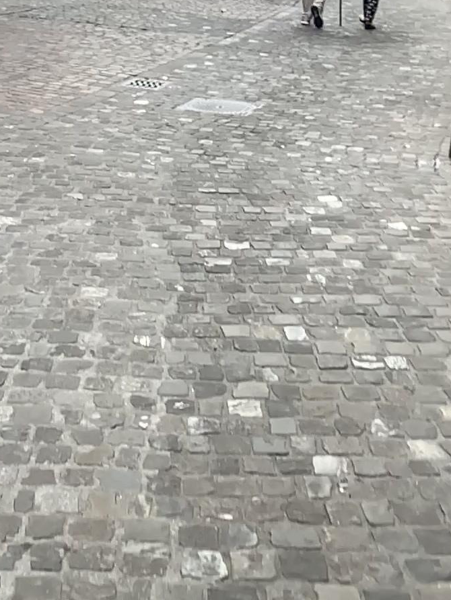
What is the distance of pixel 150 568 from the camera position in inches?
93.6

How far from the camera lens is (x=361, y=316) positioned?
380 centimetres

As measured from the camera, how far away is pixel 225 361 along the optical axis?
3.38 metres

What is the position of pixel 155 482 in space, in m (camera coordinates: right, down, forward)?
(-0.17, 0.44, 2.70)

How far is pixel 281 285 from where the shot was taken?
13.2 ft

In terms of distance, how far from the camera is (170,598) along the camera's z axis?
2286 mm

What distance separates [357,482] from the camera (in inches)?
109

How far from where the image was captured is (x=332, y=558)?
2.45 meters

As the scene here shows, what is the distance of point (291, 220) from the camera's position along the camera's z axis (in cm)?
481

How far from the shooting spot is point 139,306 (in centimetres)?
377
